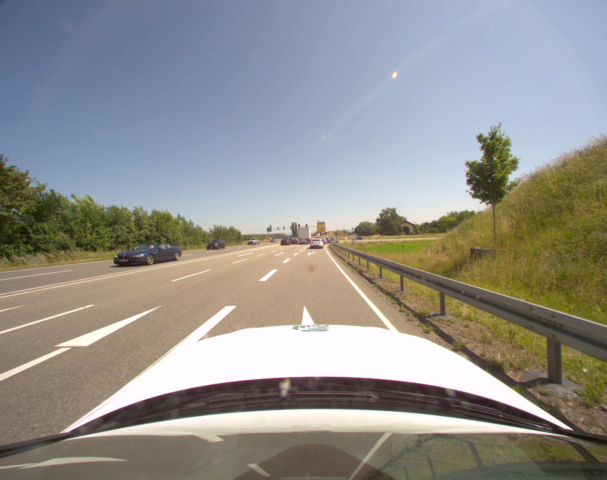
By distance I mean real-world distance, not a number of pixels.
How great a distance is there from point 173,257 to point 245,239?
56698 millimetres

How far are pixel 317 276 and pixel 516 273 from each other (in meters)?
6.01

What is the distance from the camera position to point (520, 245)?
24.6 feet

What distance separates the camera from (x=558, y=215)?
7.92m

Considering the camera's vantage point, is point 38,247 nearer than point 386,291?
No

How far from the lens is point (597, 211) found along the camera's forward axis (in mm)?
6083

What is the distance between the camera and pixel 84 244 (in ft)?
67.4

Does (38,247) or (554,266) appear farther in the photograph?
(38,247)

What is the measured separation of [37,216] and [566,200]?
1309 inches

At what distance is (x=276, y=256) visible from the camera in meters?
18.9

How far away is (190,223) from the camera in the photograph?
40521 mm

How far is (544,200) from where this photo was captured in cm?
961

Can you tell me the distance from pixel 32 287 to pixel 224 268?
6630mm

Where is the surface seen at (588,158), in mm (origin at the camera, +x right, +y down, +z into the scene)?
(11921, -3347, 9634)

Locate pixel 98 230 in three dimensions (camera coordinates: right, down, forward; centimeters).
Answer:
(-2057, -82, 2237)

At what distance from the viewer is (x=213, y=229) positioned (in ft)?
169

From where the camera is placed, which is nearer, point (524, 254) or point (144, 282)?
point (524, 254)

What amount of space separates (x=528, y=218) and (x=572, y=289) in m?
6.81

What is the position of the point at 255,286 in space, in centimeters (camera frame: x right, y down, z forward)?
(-171, 152, 738)

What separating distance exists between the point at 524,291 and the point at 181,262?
16909 mm

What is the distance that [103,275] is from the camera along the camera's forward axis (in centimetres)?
1006

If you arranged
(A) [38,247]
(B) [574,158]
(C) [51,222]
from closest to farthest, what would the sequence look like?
1. (B) [574,158]
2. (A) [38,247]
3. (C) [51,222]

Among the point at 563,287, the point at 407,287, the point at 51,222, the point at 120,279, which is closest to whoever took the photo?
the point at 563,287
